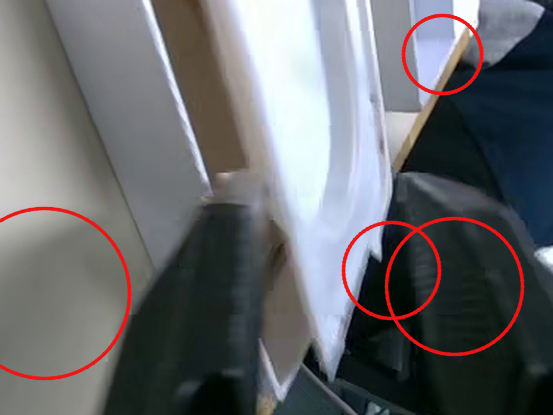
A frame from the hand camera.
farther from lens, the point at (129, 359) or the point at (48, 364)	point at (48, 364)
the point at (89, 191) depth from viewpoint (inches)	3.9
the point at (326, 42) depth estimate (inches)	5.4
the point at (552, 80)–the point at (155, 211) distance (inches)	36.4
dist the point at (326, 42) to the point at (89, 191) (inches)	2.7
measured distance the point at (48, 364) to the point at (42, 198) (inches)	1.1
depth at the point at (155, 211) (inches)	4.0
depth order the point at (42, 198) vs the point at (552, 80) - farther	point at (552, 80)
